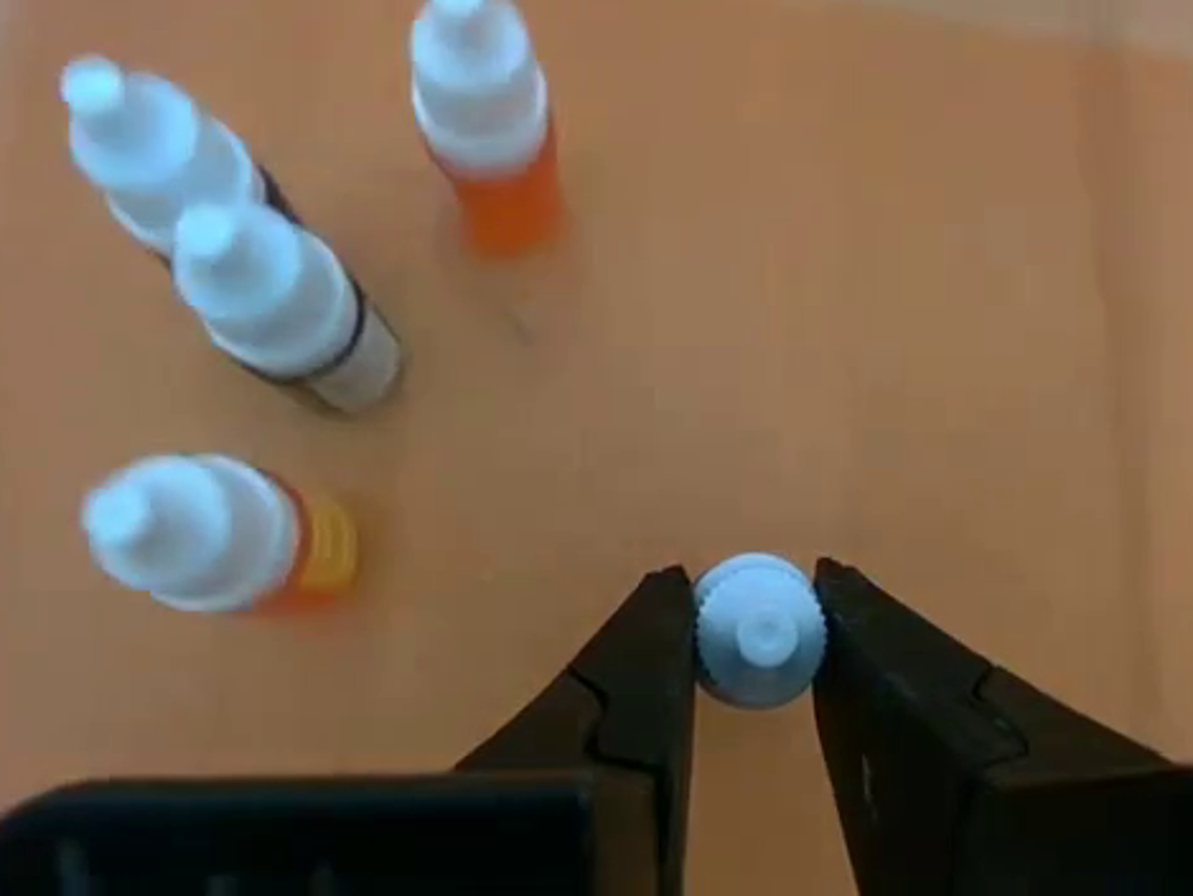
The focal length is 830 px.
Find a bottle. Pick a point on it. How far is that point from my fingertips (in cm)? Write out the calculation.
Where the fingertips would meet: pixel (742, 590), depth ≈ 11.0 cm
Bottle: pixel (474, 70), depth ≈ 10.2 cm
Forward = object depth − fingertip depth = 10.2 − 11.0 = -0.8 cm
Right of the fingertips ≈ -3.4 cm
Down from the fingertips ≈ -6.6 cm
Total distance = √(forward² + right² + down²) = √((-0.8)² + (-3.4)² + (-6.6)²) = 7.5 cm
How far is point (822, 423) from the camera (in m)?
0.137
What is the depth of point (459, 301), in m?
0.135
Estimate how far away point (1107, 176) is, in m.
0.149
